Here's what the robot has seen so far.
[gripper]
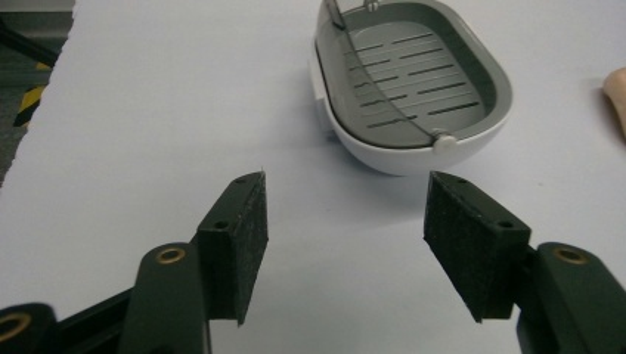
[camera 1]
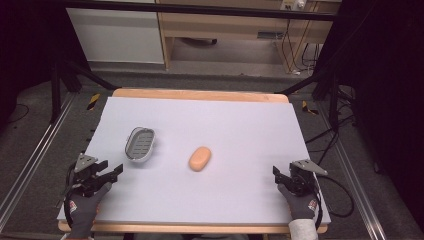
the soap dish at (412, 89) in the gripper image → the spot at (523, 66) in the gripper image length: 16.4cm
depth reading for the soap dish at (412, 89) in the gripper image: 17.7cm
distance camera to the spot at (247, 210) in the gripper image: 7.9cm
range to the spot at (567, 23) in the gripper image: 33.5cm
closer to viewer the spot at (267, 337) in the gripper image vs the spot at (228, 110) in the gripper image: the spot at (267, 337) in the gripper image
